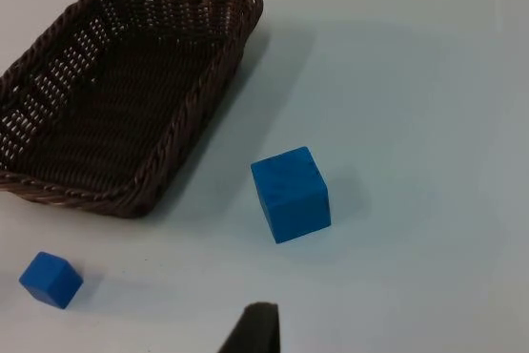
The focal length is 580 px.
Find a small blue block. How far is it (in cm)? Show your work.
Position in the image: (51, 280)
Edge pixels: (29, 265), (74, 295)
Size in pixels = sqrt((74 - 29)^2 + (295 - 265)^2) = 54 px
Real size ≈ 4.0 cm
Distance = focal length * real size / size in pixels = 580 * 4.0 / 54 = 43.0 cm
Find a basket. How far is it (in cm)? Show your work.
Position in the image: (111, 97)
Edge pixels: (33, 44), (204, 127)
Size in pixels = sqrt((204 - 33)^2 + (127 - 44)^2) = 190 px
Real size ≈ 18.5 cm
Distance = focal length * real size / size in pixels = 580 * 18.5 / 190 = 56.5 cm
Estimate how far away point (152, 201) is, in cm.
49.3
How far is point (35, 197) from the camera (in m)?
0.469
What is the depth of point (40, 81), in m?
0.560
